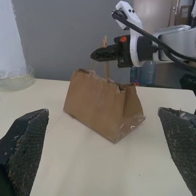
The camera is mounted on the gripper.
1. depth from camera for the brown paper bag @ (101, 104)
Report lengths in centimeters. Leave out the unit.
36.9
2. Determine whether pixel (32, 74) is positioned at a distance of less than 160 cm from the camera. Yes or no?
Yes.
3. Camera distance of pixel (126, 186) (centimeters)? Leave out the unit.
26.7
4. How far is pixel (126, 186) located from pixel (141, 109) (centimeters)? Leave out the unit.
17.2
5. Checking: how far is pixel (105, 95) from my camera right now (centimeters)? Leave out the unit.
35.8
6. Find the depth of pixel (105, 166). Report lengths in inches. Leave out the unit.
12.1
